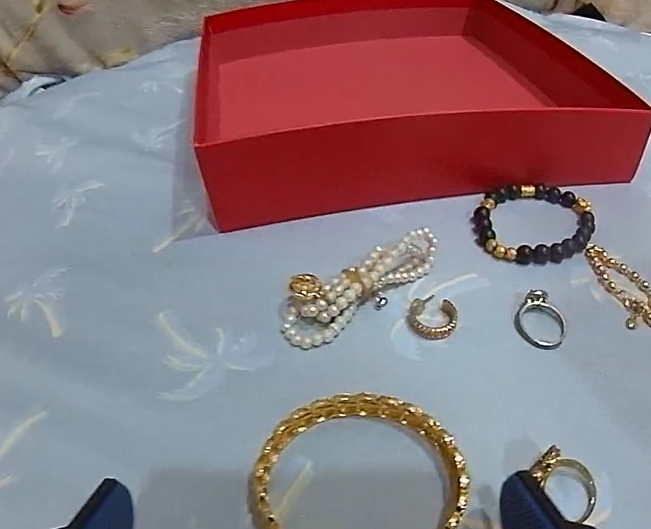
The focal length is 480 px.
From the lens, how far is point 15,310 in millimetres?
193

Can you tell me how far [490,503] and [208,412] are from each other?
9.2 cm

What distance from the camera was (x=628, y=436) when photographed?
0.415 ft

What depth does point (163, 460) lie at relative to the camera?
133 mm

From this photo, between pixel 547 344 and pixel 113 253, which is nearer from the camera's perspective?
pixel 547 344

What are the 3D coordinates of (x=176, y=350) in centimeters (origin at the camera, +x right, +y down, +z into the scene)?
(-5.5, 3.1, 16.8)

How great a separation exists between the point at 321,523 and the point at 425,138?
161 millimetres

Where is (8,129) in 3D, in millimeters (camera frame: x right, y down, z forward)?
(-286, -137, 360)

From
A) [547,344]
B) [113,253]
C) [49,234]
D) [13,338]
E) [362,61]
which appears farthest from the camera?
[362,61]

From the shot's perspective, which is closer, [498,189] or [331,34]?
[498,189]

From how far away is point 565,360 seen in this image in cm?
15.2

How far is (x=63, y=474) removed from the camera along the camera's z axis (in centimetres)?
12.8

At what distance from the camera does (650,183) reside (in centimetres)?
24.4

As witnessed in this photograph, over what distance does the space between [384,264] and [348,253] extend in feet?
0.10

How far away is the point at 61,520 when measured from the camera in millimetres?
116

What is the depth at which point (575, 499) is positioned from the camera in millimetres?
113

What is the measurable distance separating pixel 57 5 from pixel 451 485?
1.908ft
